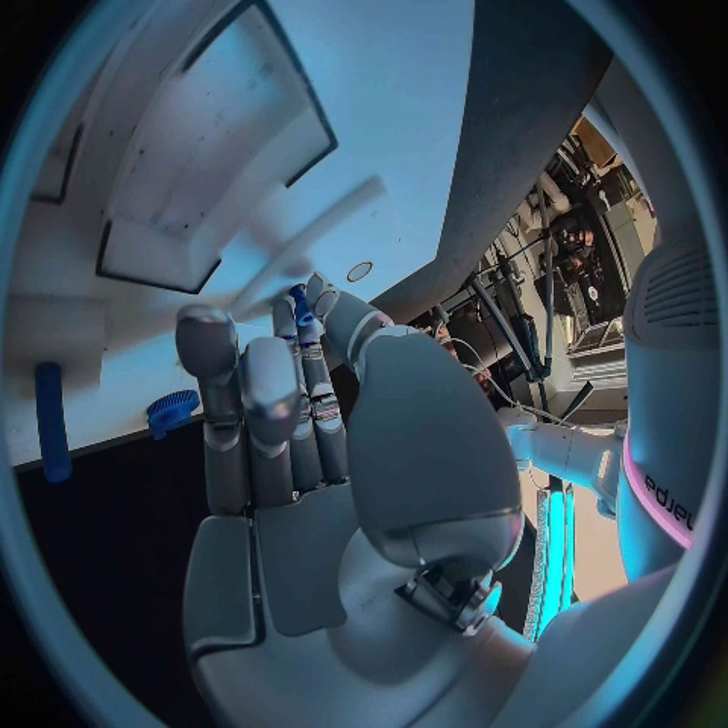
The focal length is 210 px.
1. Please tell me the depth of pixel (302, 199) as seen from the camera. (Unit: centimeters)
Somewhere near 7.6 centimeters.
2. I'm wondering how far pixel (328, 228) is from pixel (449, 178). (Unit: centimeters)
Close to 8.8 centimeters.
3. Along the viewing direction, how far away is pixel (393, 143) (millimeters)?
Approximately 70 millimeters.
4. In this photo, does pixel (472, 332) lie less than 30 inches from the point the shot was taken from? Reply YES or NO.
NO
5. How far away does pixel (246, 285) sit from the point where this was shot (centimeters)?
It's roughly 10.3 centimeters from the lens.
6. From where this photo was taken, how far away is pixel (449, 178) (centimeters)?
Its depth is about 10.7 centimeters.
